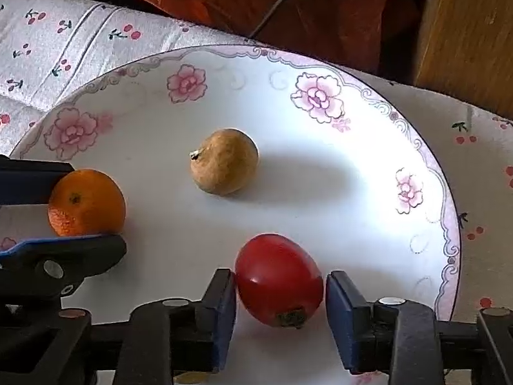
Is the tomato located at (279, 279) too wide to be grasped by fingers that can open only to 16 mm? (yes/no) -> Yes.
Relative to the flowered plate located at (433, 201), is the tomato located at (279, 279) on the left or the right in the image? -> Left.
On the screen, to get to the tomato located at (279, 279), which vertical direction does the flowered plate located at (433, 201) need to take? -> Down.
